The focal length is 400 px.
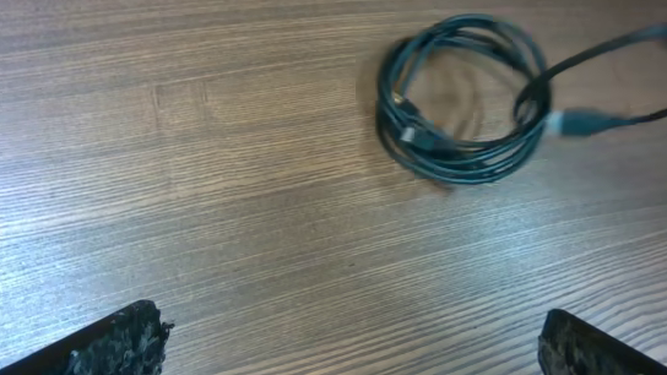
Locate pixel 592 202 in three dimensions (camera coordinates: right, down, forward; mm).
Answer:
(260, 15, 382)

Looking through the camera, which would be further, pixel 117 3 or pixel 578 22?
pixel 578 22

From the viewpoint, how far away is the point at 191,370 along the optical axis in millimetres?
279

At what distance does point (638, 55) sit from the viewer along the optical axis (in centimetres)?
44.5

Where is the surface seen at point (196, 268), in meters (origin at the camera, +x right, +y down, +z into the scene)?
(-0.099, 0.059, 0.295)

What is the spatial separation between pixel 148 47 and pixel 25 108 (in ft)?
0.32

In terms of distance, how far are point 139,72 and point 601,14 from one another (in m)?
0.50

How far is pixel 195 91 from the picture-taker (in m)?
0.33

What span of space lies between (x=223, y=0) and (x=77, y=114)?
0.495ft

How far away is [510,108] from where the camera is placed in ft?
1.27

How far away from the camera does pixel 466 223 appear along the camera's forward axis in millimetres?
347

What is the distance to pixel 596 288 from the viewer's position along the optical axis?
0.36 m

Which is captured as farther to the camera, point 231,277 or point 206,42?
point 206,42

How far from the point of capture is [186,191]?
0.31m

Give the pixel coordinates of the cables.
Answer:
(391, 103)

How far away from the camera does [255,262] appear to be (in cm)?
30.4

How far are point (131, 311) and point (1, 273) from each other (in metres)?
0.25

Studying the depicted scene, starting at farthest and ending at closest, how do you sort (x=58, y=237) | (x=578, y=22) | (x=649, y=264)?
(x=578, y=22), (x=649, y=264), (x=58, y=237)
